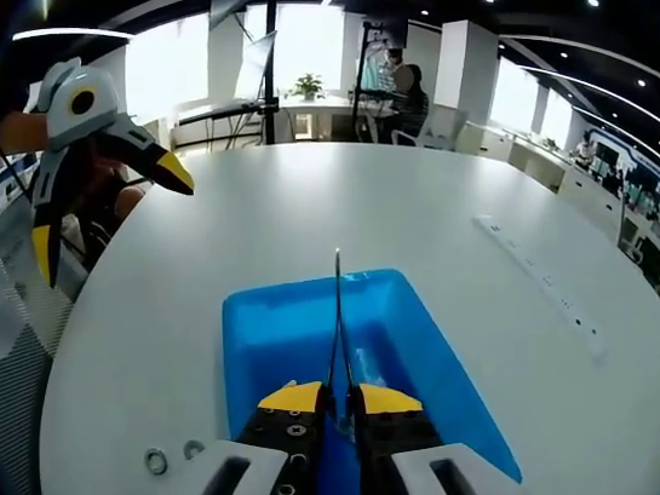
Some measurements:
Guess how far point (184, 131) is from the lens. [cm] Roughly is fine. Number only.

349

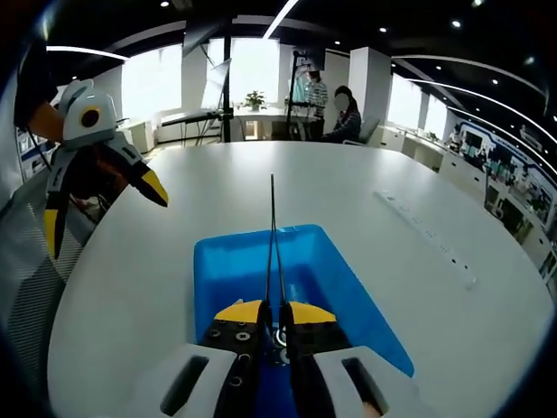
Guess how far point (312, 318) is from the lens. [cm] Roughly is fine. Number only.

8

